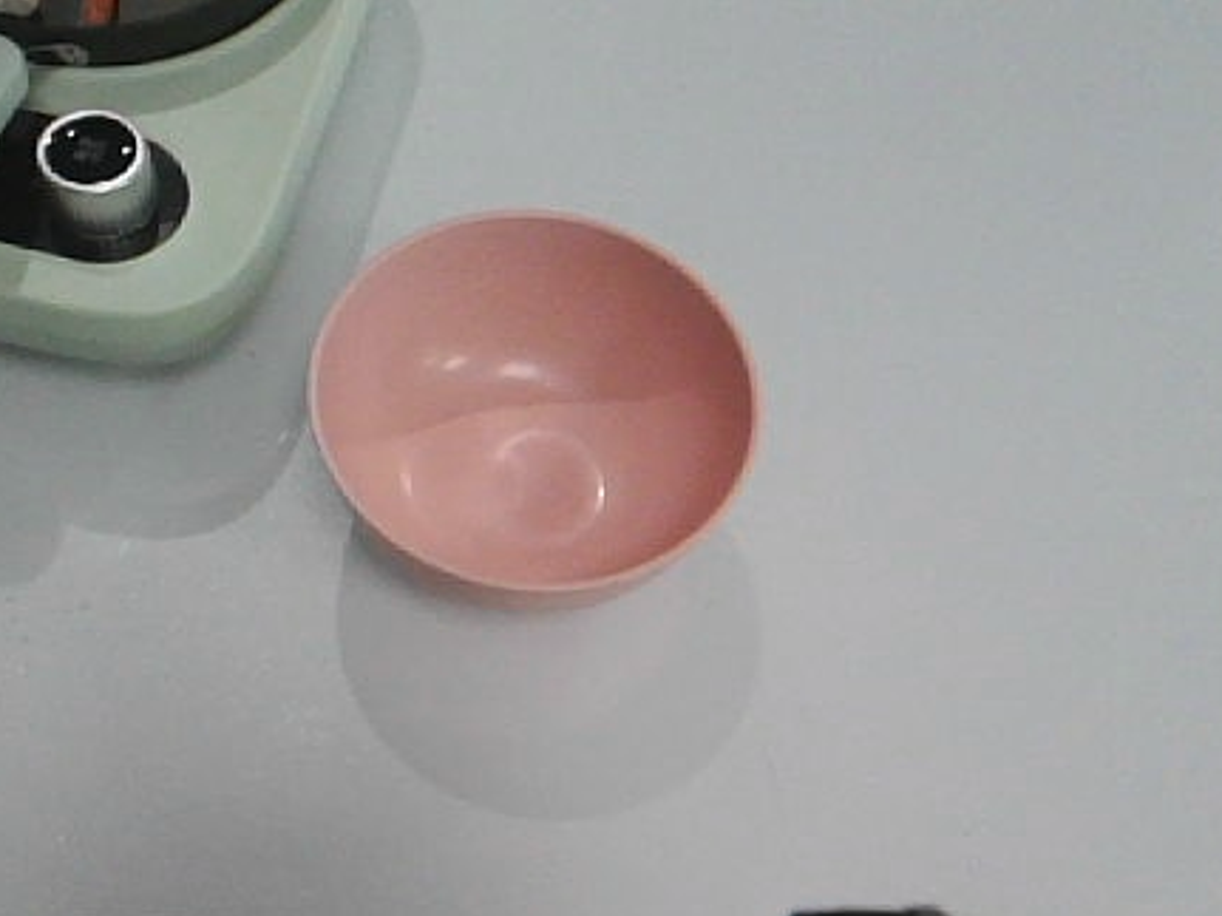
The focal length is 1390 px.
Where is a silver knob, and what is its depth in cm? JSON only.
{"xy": [94, 160], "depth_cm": 41.0}
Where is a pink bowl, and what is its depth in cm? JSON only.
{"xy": [534, 401], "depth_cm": 45.3}
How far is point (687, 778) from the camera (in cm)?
42.7
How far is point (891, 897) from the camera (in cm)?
41.5
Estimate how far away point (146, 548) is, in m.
0.448
